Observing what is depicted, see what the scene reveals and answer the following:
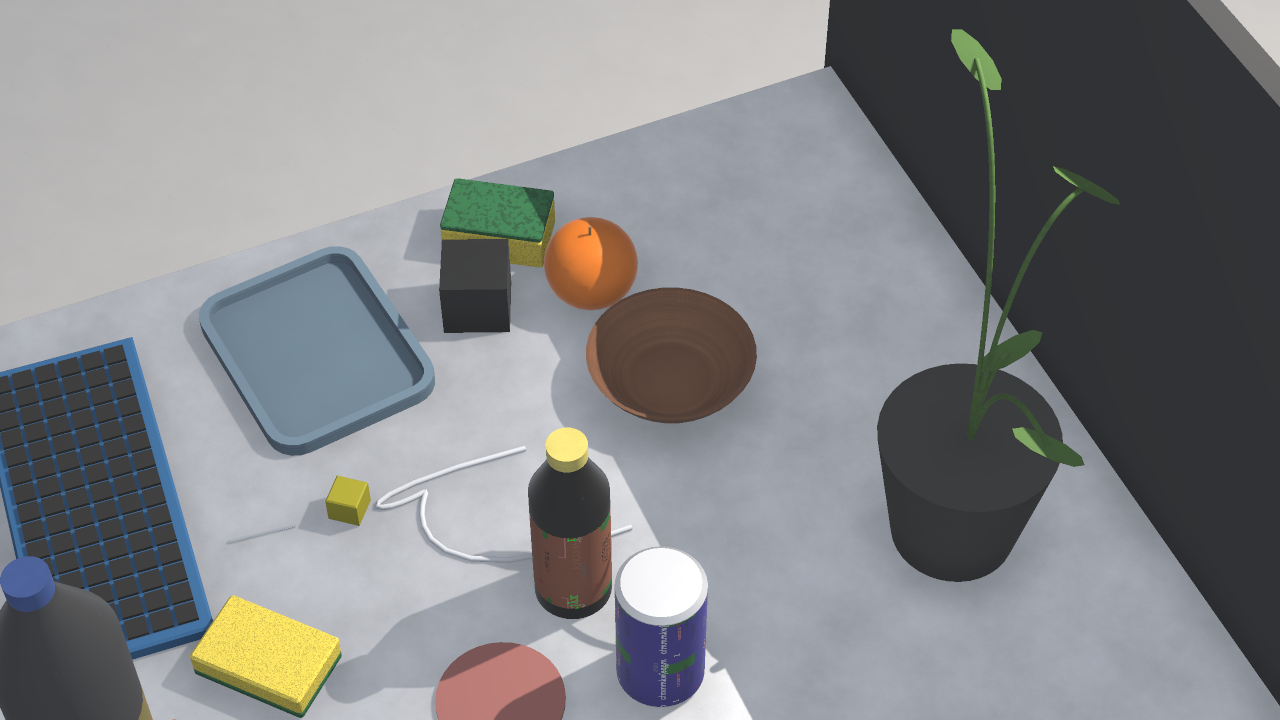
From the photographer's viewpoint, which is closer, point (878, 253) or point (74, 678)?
point (74, 678)

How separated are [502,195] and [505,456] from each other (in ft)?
0.83

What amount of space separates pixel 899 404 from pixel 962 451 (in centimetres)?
6.1

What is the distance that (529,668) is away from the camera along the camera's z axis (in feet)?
5.50

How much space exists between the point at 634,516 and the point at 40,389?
49.7 cm

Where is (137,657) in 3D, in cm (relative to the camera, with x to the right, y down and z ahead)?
(-37.7, 22.3, 168.5)

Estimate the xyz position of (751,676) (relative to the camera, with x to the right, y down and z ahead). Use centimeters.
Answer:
(8.3, 23.6, 167.7)

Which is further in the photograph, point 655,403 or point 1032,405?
point 655,403

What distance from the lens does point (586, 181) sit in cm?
199.4

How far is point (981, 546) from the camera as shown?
167.4 cm

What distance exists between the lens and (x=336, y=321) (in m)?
1.89

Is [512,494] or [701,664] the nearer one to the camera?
[701,664]

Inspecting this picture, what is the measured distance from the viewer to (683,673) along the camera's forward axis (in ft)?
5.34

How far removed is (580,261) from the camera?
1847 mm

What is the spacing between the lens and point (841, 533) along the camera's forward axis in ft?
5.77

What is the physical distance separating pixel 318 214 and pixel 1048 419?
1449 millimetres

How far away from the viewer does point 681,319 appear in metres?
1.87

